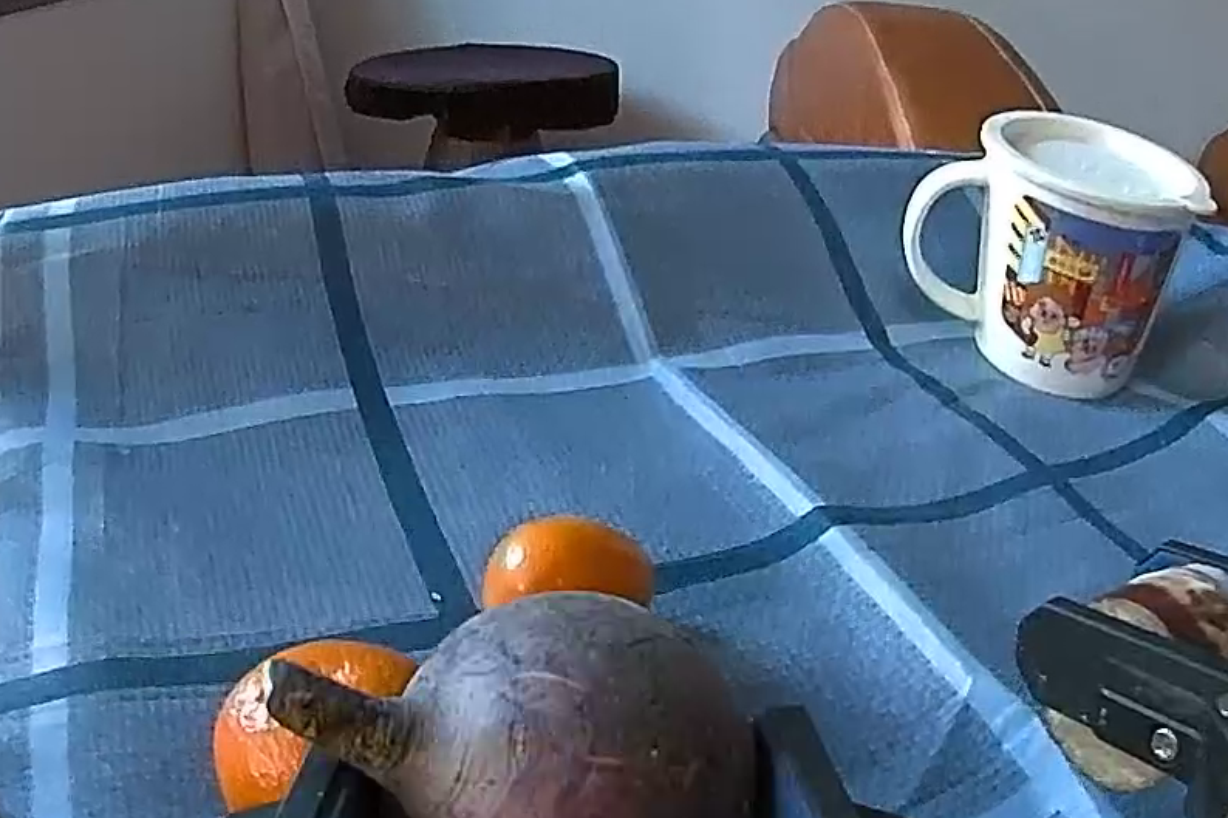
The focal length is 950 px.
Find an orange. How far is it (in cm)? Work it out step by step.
Pixel: (545, 557)
Edges: (487, 561), (649, 560)
Size in the image = √((649 - 487)² + (561 - 560)²) = 162 px
True size ≈ 3.8 cm
Distance from the camera = focal length · true size / size in the image = 950 · 3.8 / 162 = 22.3 cm
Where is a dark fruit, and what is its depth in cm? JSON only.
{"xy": [562, 766], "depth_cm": 9.5}
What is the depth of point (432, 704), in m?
0.104
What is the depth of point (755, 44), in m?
2.248
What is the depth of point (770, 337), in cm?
36.5
